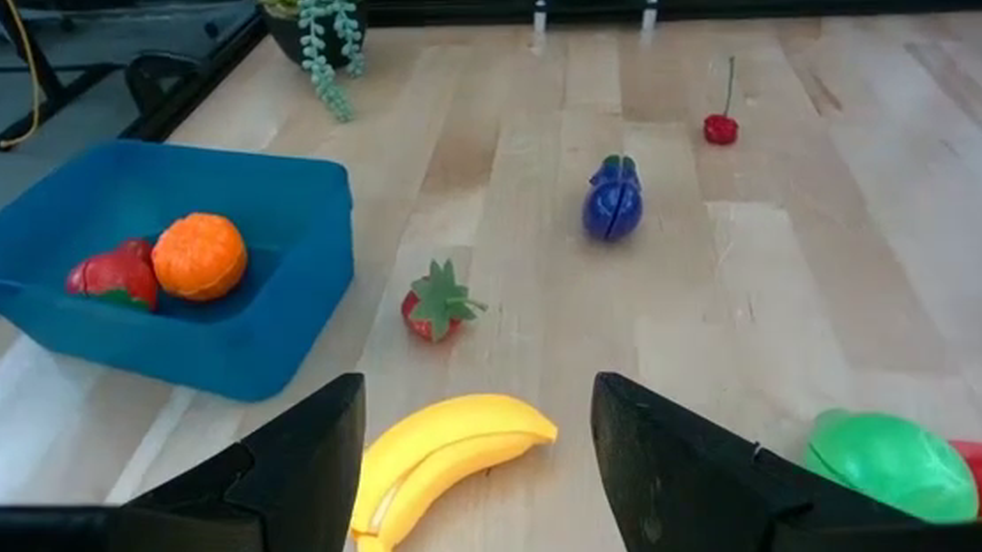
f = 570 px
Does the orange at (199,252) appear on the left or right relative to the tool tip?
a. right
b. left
b
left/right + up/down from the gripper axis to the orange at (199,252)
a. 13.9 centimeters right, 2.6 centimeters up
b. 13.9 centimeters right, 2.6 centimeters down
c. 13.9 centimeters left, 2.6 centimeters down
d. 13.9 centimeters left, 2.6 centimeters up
c
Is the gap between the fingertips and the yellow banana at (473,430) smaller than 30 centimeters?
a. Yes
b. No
a
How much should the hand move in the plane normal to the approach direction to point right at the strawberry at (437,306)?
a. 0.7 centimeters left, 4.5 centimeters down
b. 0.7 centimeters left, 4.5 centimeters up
a
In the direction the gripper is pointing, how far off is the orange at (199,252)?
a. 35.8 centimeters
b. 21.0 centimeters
b
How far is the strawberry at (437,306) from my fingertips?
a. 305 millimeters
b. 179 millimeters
b
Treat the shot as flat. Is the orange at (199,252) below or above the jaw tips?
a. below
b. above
b
